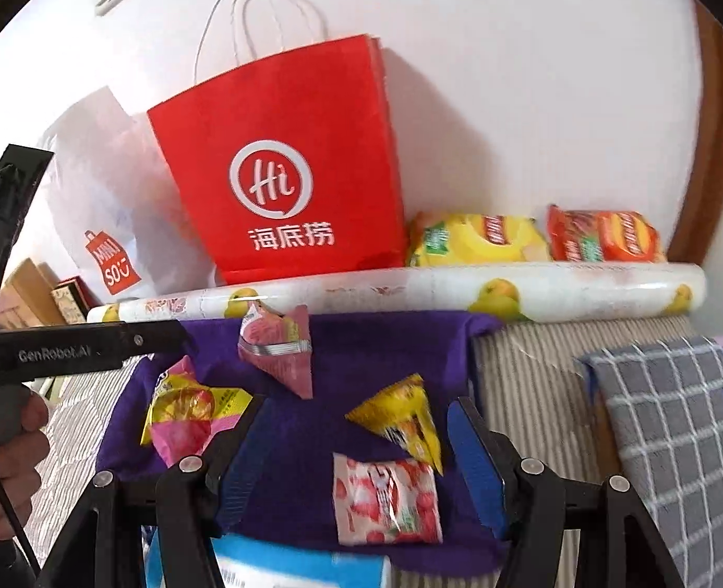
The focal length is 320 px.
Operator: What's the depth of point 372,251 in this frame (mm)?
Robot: roughly 325 mm
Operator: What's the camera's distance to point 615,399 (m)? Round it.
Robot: roughly 0.18 m
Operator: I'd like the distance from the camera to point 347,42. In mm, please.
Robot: roughly 196 mm
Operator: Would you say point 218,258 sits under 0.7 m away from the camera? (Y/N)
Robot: Y
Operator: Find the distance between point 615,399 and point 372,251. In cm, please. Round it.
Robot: roughly 26 cm
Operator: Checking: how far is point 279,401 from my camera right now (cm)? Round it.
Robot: roughly 27 cm
